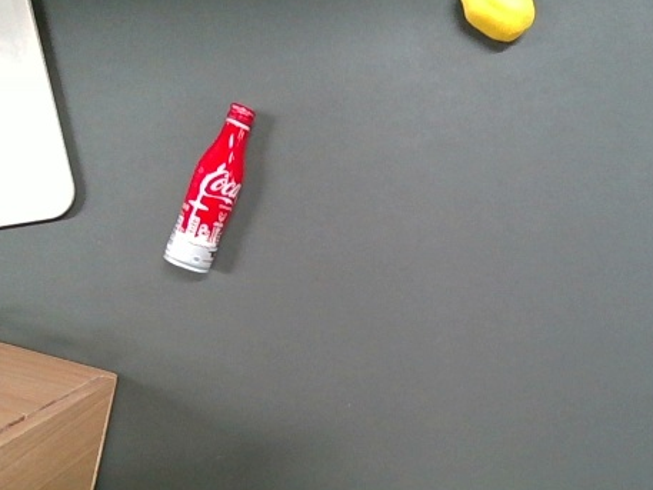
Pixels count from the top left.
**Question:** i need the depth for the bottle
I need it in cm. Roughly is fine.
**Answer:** 59

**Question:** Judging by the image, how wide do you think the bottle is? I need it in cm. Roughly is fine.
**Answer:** 5

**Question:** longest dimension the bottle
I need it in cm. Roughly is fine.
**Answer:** 19

